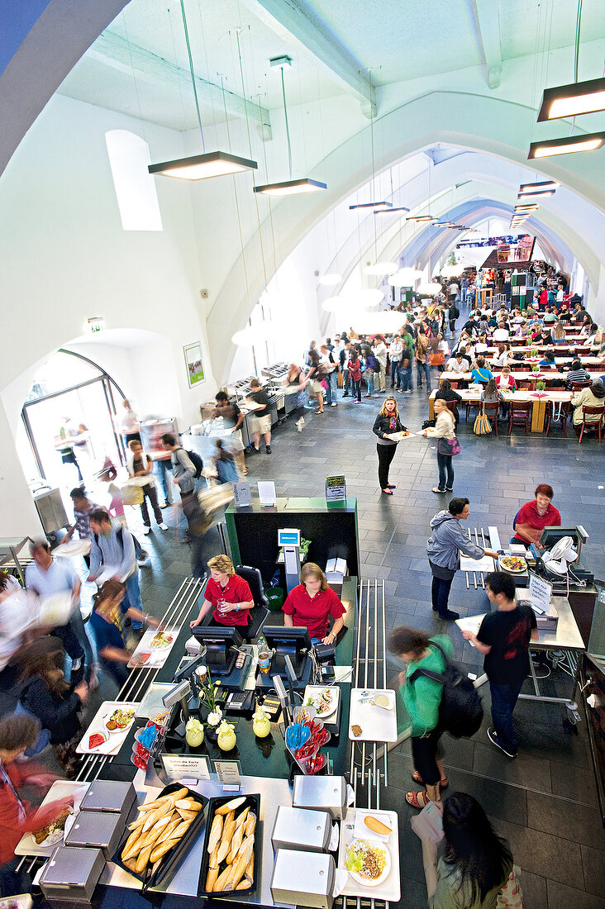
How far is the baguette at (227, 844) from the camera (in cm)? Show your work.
Edge pixels: (231, 821), (221, 862)
True size ≈ 23.0 cm
Size in the image = sqrt((231 - 221)^2 + (862 - 821)^2) = 42 px
Focal length ≈ 540 px
Distance from the camera = focal length * true size / size in the image = 540 * 23.0 / 42 = 295.7 cm
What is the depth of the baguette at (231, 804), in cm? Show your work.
Edge pixels: (215, 814), (245, 797)
True size ≈ 19.3 cm
Size in the image = sqrt((245 - 215)^2 + (814 - 797)^2) = 34 px
Distance from the camera = focal length * true size / size in the image = 540 * 19.3 / 34 = 306.5 cm
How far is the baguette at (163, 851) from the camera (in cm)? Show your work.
Edge pixels: (151, 862), (178, 838)
True size ≈ 19.2 cm
Size in the image = sqrt((178 - 151)^2 + (862 - 838)^2) = 36 px
Distance from the camera = focal length * true size / size in the image = 540 * 19.2 / 36 = 288.0 cm
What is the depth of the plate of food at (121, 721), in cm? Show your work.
Edge pixels: (106, 720), (132, 720)
True size ≈ 18.7 cm
Size in the image = 132 - 106 = 26 px
Distance from the camera = focal length * true size / size in the image = 540 * 18.7 / 26 = 388.4 cm
